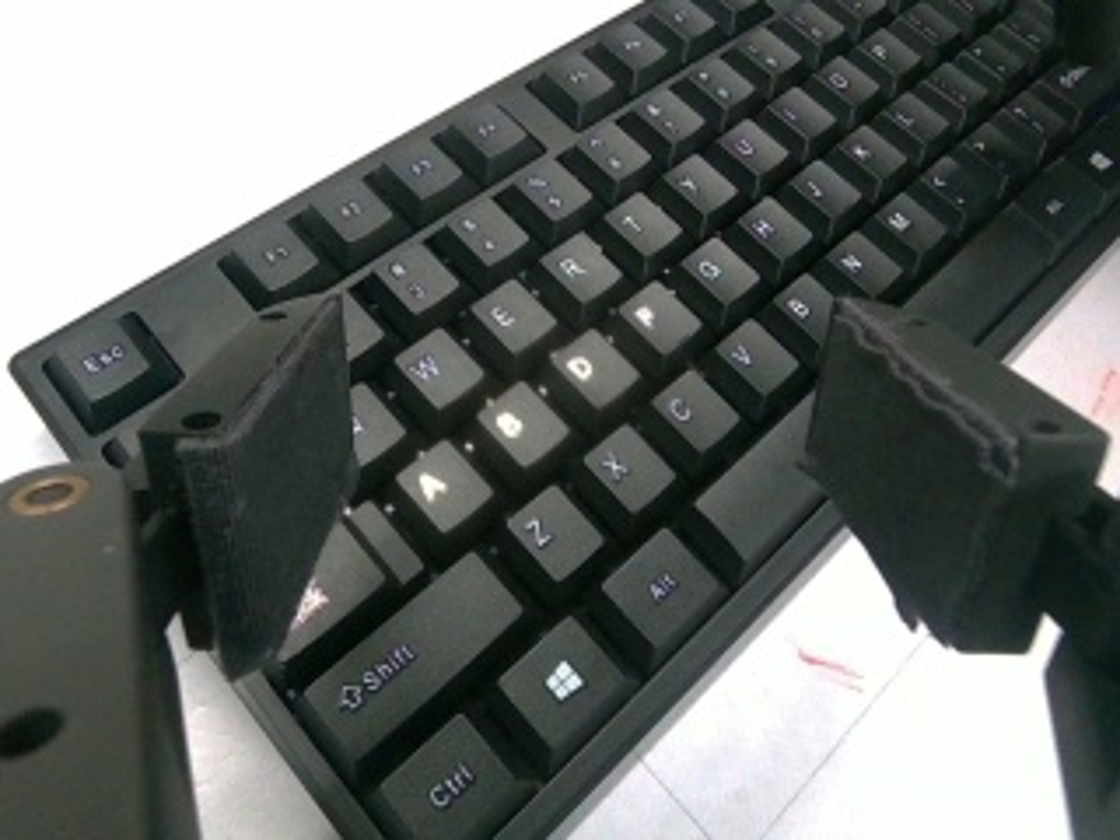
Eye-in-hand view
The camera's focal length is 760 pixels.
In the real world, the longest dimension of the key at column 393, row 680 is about 38 mm.
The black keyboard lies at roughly 161 mm from the camera.
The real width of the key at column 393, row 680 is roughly 16 mm.
